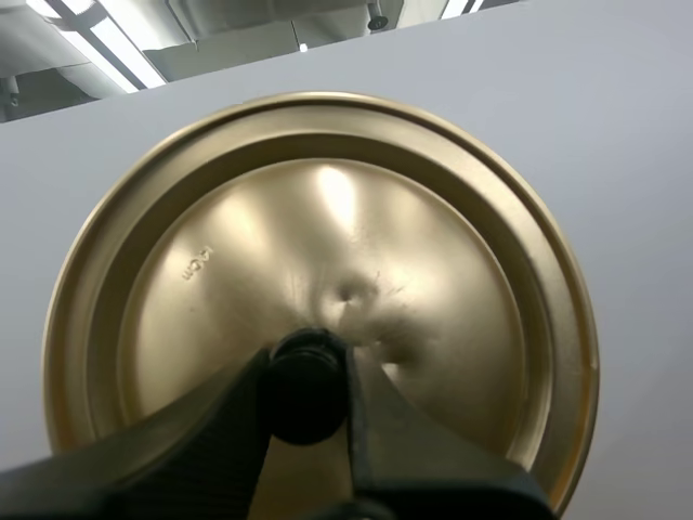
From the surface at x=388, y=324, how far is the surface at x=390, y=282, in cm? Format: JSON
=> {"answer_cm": 1.5}
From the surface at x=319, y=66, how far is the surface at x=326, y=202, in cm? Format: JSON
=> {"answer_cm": 24.9}
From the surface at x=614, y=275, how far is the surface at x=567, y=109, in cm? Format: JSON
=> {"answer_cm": 14.5}
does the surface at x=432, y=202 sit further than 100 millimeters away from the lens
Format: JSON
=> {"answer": true}
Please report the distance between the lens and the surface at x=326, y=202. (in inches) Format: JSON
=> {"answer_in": 6.2}
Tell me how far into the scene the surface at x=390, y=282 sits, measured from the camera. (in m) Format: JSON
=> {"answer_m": 0.153}
